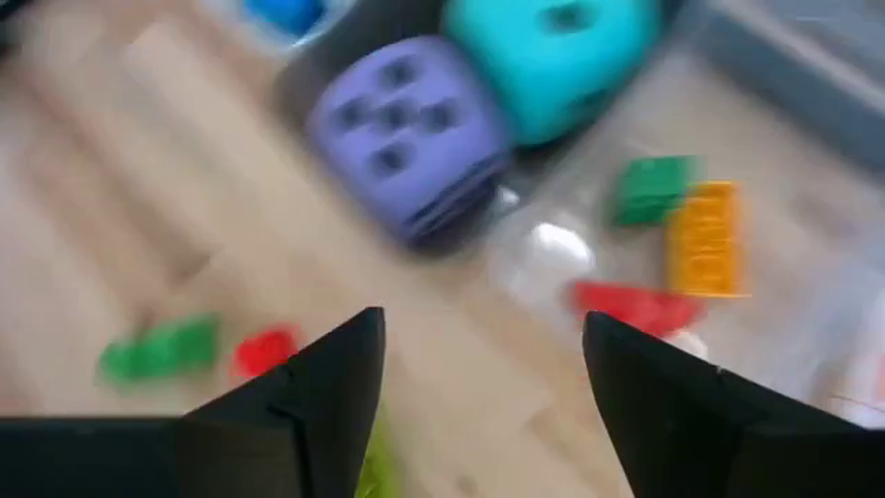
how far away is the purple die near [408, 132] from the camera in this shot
22.2 cm
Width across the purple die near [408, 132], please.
8.7 cm
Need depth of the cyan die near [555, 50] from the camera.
21.6 cm
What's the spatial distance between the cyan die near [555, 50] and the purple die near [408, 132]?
8.1 cm
